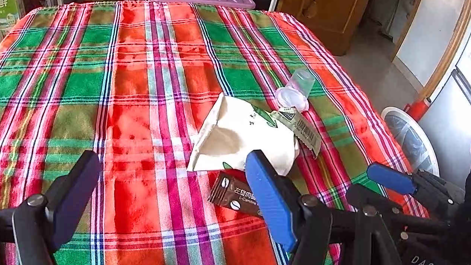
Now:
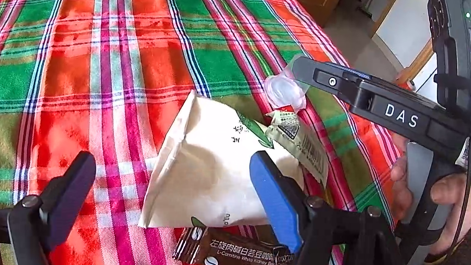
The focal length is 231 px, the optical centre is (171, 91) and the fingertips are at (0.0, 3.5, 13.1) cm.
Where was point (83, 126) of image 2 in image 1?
[145, 115]
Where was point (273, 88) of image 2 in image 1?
[282, 96]
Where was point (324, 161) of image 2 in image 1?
[316, 139]
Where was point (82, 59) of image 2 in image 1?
[141, 72]
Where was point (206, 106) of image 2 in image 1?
[231, 102]
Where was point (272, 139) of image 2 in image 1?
[275, 119]
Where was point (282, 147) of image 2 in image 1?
[282, 124]
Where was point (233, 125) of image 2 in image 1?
[249, 113]
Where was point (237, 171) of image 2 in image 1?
[253, 143]
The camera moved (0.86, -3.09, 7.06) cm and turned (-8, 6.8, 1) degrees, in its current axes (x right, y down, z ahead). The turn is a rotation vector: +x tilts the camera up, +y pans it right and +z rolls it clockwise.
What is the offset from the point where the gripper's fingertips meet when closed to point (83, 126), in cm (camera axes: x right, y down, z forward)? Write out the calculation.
In image 1: (145, 115)
Lens distortion: small
Corrected for the turn = (145, 115) rotated by (8, -6.8, -1) degrees = (117, 83)
Parallax in y = 83 − 126 = -43 px
Pixels from centre = 83 − 91 = -8 px
Depth = (focal length × move down − pixels from centre × move ahead) / parallax = (231 × (-3.09) − (-8) × 7.06) / (-43) = (-713.79 − (-56.48)) / (-43) = -657.31 / (-43) = 15.3 cm
Right of the camera ≈ -6.2 cm
Down from the camera ≈ 2.4 cm
Offset = (right, down, depth) − fingertips = (-6.2, 2.4, 15.3) − (0.0, 3.5, 13.1) = (-6.2, -1.1, 2.2) cm
Between the fingers? no
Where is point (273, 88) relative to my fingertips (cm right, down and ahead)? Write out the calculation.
In image 1: (282, 96)
Lens distortion: noticeable, but triangulation still works here
Corrected for the turn = (282, 96) rotated by (8, -6.8, -1) degrees = (250, 62)
Parallax in y = 62 − 88 = -26 px
Pixels from centre = 62 − 91 = -29 px
Depth = (focal length × move down − pixels from centre × move ahead) / parallax = (231 × (-3.09) − (-29) × 7.06) / (-26) = (-713.79 − (-204.74)) / (-26) = -509.05 / (-26) = 19.6 cm
Right of the camera ≈ 9.3 cm
Down from the camera ≈ -0.3 cm
Offset = (right, down, depth) − fingertips = (9.3, -0.3, 19.6) − (0.0, 3.5, 13.1) = (9.3, -3.8, 6.5) cm
Between the fingers? no
